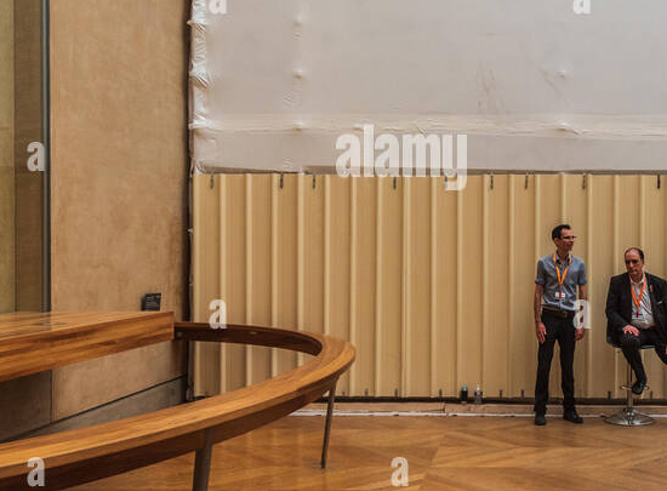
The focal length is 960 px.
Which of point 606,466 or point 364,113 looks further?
point 364,113

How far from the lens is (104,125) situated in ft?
23.8

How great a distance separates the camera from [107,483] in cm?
627

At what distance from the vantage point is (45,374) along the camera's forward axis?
6.43m

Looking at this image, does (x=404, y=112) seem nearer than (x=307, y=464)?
No

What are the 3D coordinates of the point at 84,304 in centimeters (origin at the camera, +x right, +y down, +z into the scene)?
(-175, 42, 699)

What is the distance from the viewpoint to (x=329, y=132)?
8745 millimetres

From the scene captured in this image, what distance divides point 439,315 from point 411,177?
1273mm

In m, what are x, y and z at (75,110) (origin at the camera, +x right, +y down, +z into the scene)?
(-1.78, -0.94, 6.81)

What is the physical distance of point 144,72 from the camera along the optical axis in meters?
8.04

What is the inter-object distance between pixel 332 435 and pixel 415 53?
347 centimetres

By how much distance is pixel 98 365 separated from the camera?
721 centimetres

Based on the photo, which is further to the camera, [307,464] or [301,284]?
[301,284]

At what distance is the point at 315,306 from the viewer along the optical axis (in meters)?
8.77

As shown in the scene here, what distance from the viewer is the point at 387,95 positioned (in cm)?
869

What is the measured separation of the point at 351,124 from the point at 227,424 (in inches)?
202

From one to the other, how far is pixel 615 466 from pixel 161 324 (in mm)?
3155

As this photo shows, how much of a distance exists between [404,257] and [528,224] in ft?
3.76

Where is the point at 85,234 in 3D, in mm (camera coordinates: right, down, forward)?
(-1748, -83, 6980)

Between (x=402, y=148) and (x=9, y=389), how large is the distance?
4.12 m

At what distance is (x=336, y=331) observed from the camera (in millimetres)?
8753
